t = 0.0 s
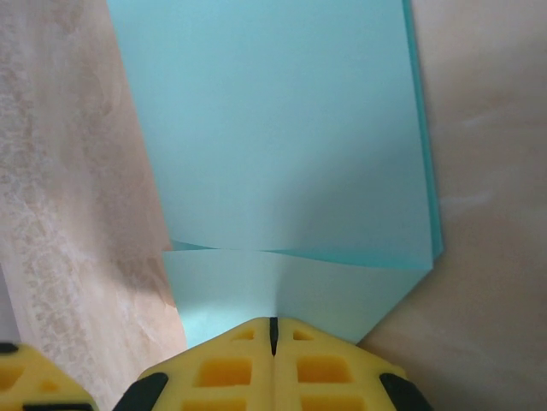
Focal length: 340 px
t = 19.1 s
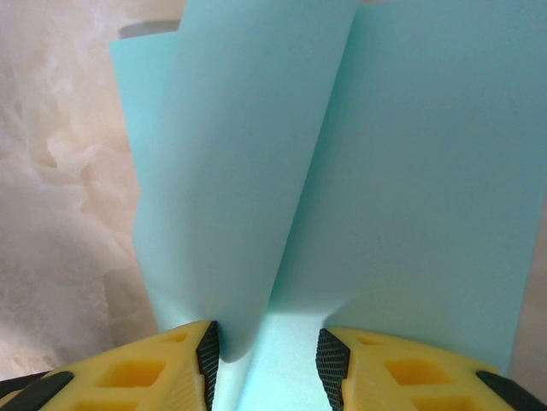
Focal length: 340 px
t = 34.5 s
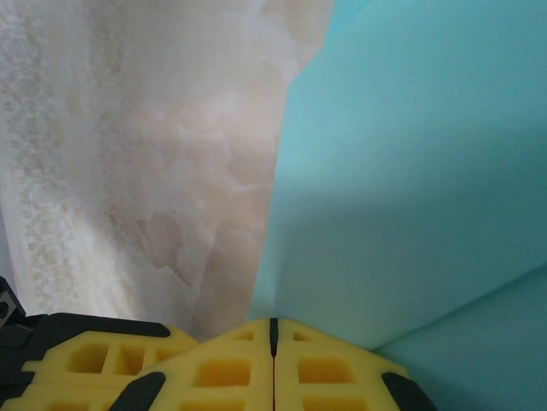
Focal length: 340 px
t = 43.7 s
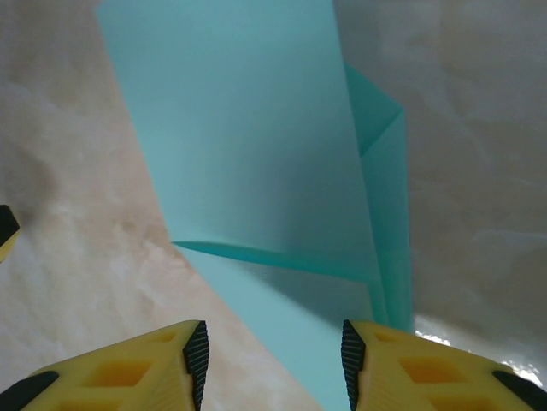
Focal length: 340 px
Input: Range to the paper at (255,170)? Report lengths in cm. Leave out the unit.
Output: 11.2
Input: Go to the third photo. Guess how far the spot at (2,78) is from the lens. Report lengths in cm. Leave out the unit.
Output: 33.0
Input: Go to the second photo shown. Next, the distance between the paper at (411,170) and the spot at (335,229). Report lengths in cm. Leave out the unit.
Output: 2.1
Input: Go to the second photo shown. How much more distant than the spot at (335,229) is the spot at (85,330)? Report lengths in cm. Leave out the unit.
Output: 6.9
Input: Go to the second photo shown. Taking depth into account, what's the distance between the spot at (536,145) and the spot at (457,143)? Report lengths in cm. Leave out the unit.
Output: 1.2
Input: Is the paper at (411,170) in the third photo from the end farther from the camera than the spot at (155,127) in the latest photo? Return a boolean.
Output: False
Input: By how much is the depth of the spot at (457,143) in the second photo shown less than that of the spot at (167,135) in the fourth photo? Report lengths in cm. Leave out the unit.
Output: 7.2
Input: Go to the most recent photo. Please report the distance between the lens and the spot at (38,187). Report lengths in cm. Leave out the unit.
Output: 19.3
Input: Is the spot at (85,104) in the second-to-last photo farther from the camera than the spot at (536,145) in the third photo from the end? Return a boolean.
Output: True
